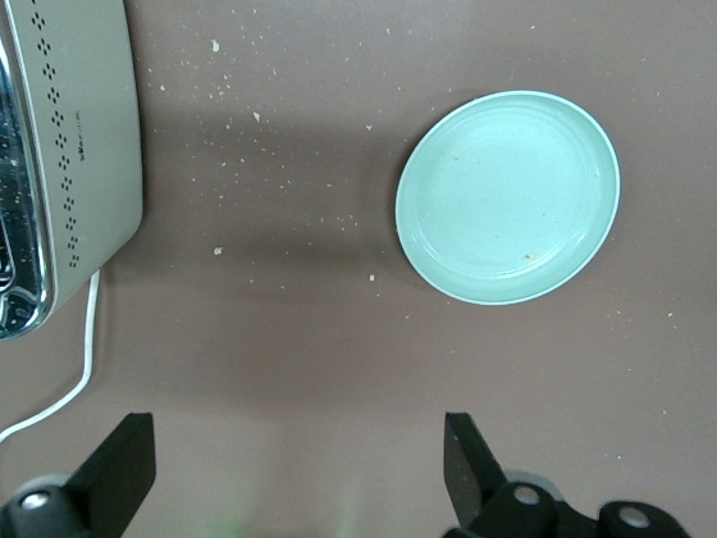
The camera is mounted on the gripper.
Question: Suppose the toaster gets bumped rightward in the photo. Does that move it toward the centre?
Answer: yes

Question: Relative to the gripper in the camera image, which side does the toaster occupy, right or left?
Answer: left

